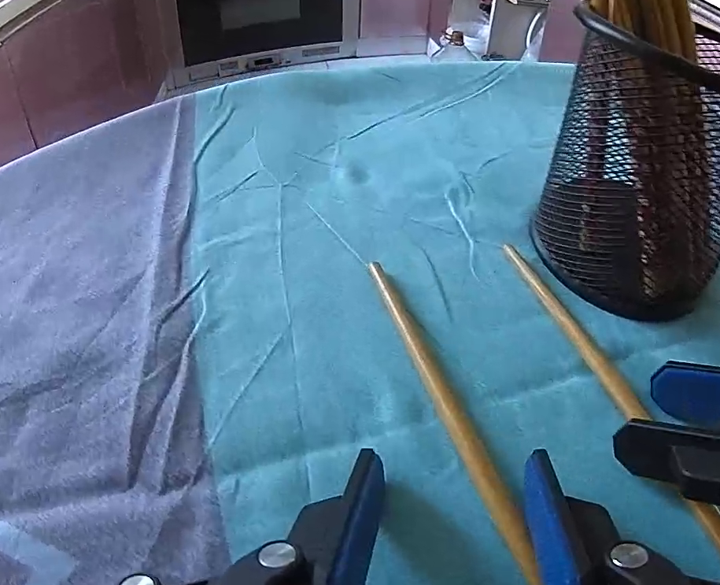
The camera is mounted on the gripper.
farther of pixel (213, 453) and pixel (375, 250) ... Pixel (375, 250).
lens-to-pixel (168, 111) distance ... 9.8in.
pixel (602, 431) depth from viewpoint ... 4.9in.
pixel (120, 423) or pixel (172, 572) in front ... Pixel (172, 572).
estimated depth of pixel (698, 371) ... 4.6in.
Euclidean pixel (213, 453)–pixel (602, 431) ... 4.5in.
